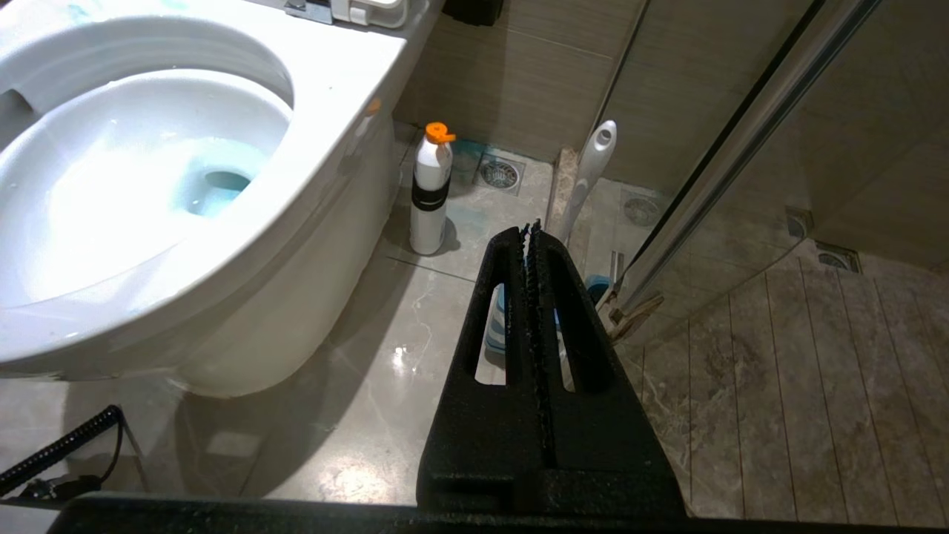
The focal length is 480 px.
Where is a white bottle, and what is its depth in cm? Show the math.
Location: (433, 156)
Endpoints: (412, 186), (447, 190)
Apparent size = sqrt((447 - 412)^2 + (190 - 186)^2) = 35 px
Actual size ≈ 5.6 cm
Depth = focal length * actual size / apparent size = 480 * 5.6 / 35 = 76.8 cm
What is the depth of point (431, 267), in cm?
87.8
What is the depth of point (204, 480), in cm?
64.1
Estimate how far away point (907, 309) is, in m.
0.995
